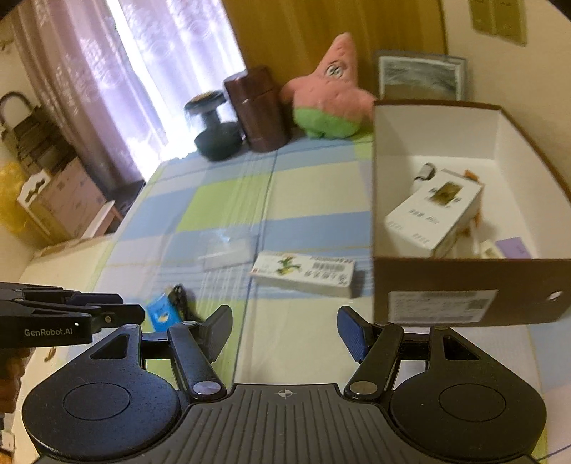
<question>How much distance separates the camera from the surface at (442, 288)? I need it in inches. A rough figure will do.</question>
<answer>Roughly 8 inches from the viewpoint.</answer>
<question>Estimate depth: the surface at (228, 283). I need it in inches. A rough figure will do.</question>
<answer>The camera is 15 inches from the surface at (228, 283).</answer>
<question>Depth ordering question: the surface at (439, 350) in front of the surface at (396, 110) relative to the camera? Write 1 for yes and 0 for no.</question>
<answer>1</answer>
